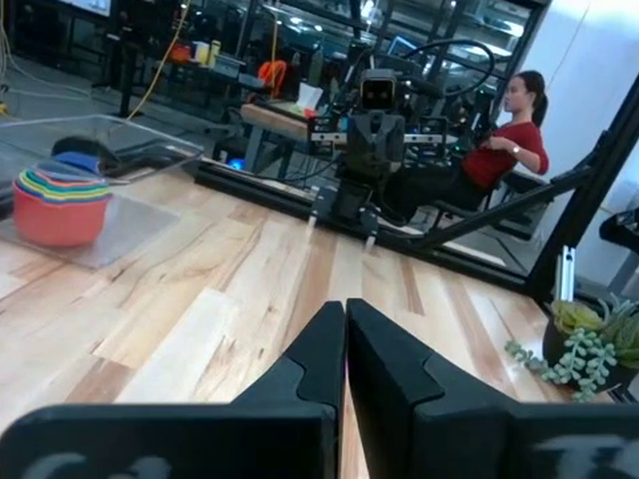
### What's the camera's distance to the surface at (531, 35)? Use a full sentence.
The surface at (531, 35) sits 3.456 metres from the camera.

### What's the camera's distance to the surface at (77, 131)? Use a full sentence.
The surface at (77, 131) sits 0.565 metres from the camera.

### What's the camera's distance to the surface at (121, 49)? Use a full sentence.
The surface at (121, 49) sits 3.559 metres from the camera.

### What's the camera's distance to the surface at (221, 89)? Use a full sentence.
The surface at (221, 89) sits 3.667 metres from the camera.

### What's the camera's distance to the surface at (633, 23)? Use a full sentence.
The surface at (633, 23) sits 3.298 metres from the camera.

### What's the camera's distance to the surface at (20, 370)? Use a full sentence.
The surface at (20, 370) sits 0.281 metres from the camera.

